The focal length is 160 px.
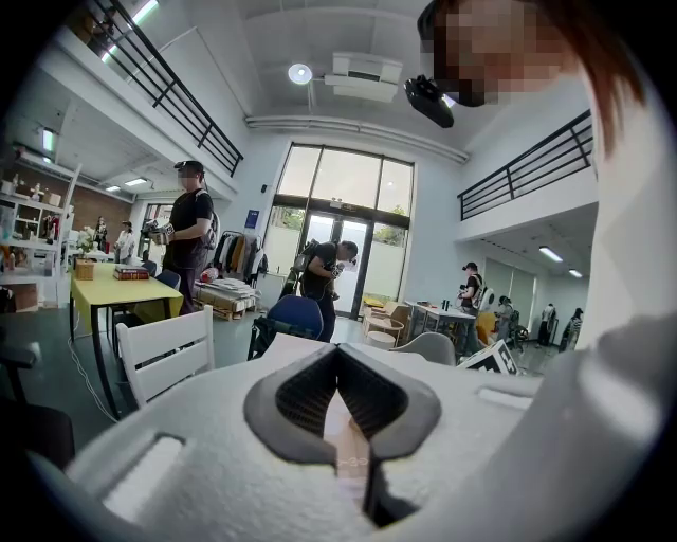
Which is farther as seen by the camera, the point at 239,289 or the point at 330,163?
the point at 330,163

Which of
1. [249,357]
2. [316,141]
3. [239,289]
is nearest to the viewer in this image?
[249,357]

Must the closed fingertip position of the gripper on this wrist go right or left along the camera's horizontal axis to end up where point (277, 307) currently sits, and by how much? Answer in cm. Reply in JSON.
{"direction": "left", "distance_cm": 48.0}

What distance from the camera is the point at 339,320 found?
363.8 cm

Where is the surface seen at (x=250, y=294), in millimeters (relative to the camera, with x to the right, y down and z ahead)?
(-1603, 513, 2692)

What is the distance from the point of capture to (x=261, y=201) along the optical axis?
3.48 meters

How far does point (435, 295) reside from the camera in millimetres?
3457

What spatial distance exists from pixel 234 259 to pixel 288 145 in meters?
3.36

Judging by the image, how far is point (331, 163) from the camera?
3887 mm

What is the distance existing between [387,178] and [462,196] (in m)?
2.10

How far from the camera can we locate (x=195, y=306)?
7.175ft

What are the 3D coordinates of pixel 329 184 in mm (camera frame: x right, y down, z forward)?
(-209, -2131, 3858)

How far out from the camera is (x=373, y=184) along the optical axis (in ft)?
12.68

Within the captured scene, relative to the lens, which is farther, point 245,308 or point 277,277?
point 277,277

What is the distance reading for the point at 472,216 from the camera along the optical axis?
9.932 feet

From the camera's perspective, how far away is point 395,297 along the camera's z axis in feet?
12.38

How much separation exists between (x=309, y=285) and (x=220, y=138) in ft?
13.16

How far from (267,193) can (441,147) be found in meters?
4.58

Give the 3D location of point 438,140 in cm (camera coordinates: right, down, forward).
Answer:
(265.7, -334.4, 312.1)

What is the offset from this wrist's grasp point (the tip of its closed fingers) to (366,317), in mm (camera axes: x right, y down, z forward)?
(506, 839, 2627)

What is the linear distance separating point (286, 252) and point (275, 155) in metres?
2.64

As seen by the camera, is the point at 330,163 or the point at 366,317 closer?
the point at 366,317

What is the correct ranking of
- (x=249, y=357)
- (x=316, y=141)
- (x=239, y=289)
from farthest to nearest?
(x=316, y=141), (x=239, y=289), (x=249, y=357)

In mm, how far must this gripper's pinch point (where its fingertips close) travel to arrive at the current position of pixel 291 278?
1645

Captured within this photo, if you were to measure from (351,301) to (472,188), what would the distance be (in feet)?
13.66

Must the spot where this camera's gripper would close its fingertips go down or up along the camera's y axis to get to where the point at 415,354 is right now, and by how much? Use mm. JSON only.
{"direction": "down", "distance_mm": 395}

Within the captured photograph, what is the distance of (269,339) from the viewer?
103.8 cm
